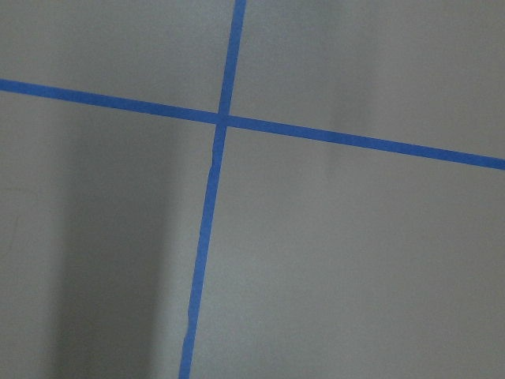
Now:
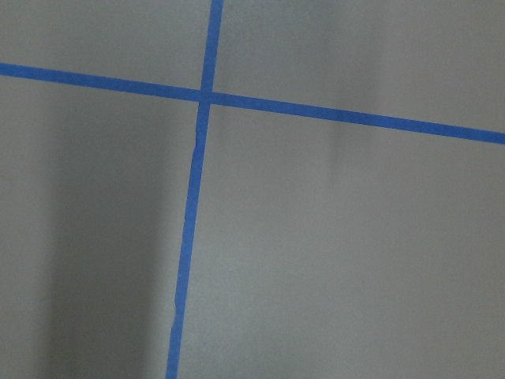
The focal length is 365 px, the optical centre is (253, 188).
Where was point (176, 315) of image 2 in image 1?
[188, 327]
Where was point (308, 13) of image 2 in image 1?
[320, 43]
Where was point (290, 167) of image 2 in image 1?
[301, 187]
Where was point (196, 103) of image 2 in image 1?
[214, 125]
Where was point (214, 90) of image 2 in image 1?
[231, 113]
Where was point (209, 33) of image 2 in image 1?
[227, 60]
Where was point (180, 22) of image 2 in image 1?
[200, 49]
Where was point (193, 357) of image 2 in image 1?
[204, 368]
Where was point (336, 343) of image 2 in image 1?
[341, 357]
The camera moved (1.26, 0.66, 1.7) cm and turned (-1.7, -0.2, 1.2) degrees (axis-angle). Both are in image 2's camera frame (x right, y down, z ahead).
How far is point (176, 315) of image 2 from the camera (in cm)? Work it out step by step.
Same point in image 1: (188, 327)
Lens distortion: small
With the camera's turn undone = (188, 327) rotated by (1.7, 0.2, -1.2) degrees = (193, 316)
Disparity in x = 193 - 176 = 17 px
Pixels from centre = 193 - 253 = -60 px
Depth = (focal length * move right - pixels from centre * move ahead) / disparity = (365 * 1.26 - (-60) * 1.7) / 17 = (459.9 - (-102)) / 17 = 561.9 / 17 = 33.1 cm
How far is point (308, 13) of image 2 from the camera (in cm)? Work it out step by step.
Same point in image 1: (320, 43)
Lens distortion: small
With the camera's turn undone = (320, 43) rotated by (1.7, 0.2, -1.2) degrees = (319, 29)
Disparity in y = 29 - 13 = 16 px
Pixels from centre = 29 - 188 = -159 px
Depth = (focal length * move down - pixels from centre * move ahead) / disparity = (365 * 0.66 - (-159) * 1.7) / 16 = (240.9 - (-270.3)) / 16 = 511.2 / 16 = 31.9 cm
